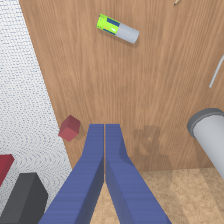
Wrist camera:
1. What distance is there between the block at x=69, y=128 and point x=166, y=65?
23.9 cm
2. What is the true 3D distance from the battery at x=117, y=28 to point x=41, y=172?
168.4 cm
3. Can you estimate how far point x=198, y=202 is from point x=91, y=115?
39.2 cm
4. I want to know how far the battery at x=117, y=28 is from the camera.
25.6 cm
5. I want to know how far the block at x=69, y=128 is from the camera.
34.4 cm
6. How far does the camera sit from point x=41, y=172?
157.4 cm
